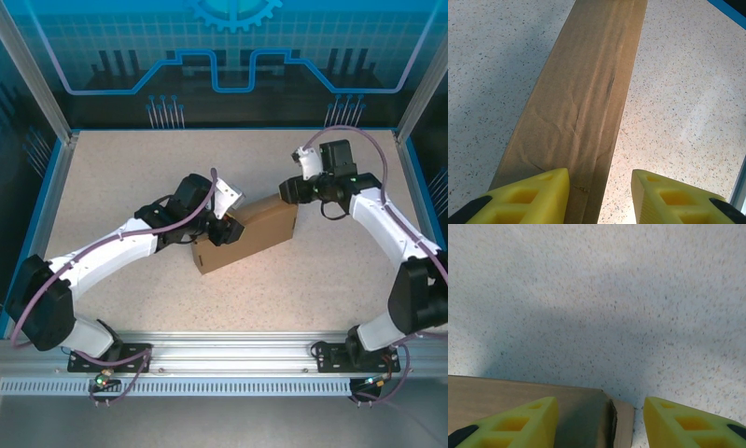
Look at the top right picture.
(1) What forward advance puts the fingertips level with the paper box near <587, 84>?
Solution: 0.045 m from the fingertips.
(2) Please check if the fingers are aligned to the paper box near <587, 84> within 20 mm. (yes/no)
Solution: no
